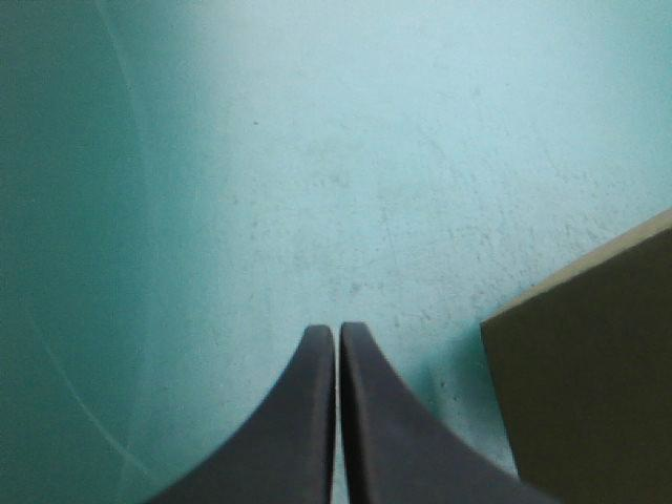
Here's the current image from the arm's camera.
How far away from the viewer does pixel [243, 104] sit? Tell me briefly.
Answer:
39.7 cm, roughly.
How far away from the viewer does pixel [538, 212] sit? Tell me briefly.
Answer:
41.7 cm, roughly.
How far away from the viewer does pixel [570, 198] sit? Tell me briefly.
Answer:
43.2 cm, roughly.
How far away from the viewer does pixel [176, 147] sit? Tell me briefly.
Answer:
36.3 cm, roughly.
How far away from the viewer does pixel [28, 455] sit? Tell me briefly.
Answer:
25.4 cm, roughly.
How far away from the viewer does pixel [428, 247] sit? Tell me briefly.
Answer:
37.5 cm, roughly.
